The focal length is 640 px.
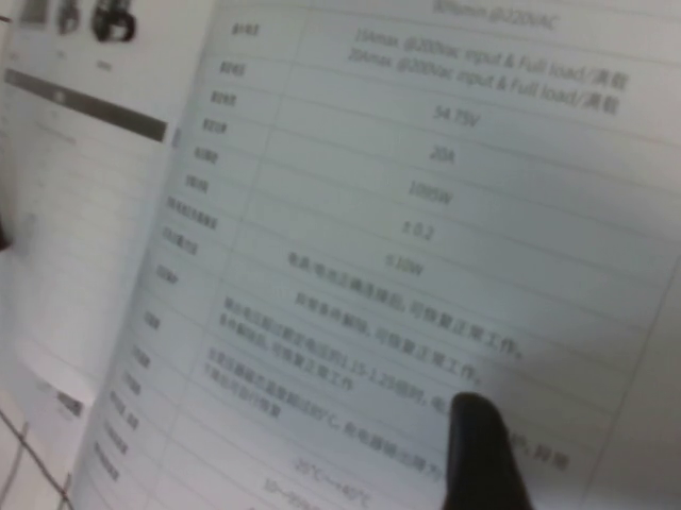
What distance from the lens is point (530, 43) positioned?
5.44 inches

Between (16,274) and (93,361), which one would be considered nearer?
(93,361)

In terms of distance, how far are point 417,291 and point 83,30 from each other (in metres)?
0.21

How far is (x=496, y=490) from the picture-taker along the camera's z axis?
0.09m

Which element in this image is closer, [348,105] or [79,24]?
[348,105]

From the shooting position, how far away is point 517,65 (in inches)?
5.48

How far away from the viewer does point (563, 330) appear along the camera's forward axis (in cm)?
12.7

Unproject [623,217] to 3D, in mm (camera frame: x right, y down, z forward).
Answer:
(54, -10, 123)

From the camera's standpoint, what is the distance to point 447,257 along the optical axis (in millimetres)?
143

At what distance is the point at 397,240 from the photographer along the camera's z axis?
0.15 metres

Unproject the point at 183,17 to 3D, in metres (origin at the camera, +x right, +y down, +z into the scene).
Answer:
(-0.057, -0.092, 0.238)

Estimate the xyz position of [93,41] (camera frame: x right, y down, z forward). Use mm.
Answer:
(-101, -94, 269)

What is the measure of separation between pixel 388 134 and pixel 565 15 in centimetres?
4.5

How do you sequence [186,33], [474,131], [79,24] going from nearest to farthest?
[474,131] → [186,33] → [79,24]

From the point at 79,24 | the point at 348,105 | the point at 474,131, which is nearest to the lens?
the point at 474,131

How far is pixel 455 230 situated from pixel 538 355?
3.2 centimetres

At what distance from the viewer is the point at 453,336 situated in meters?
0.14

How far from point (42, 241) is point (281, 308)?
0.530 feet

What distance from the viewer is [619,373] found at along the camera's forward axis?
0.396 feet

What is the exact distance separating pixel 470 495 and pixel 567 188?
0.07m

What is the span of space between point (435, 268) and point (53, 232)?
0.20 meters

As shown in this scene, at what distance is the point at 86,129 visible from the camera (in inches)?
10.55

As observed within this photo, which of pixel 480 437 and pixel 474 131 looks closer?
pixel 480 437
